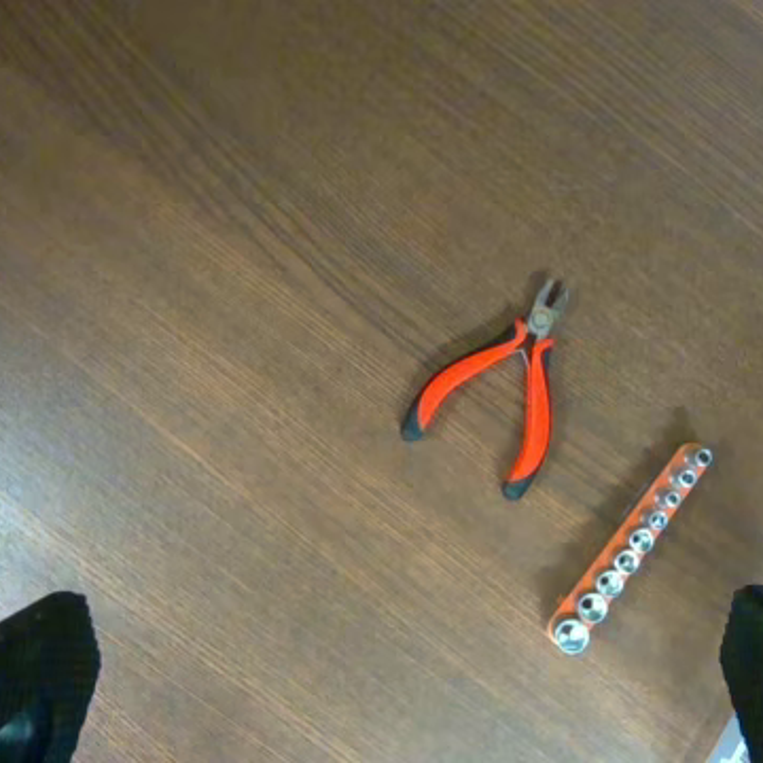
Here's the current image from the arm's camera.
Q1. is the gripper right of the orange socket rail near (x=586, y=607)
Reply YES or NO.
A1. NO

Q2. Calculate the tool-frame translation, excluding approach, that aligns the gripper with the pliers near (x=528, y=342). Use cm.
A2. 5.7 cm to the right / 6.2 cm down

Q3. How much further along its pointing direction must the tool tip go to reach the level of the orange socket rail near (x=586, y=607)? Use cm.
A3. ~18.0 cm

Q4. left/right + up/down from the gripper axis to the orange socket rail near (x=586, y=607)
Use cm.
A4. 8.2 cm to the right / 17.0 cm down

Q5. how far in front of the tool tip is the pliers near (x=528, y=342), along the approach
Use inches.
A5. ~9.9 in

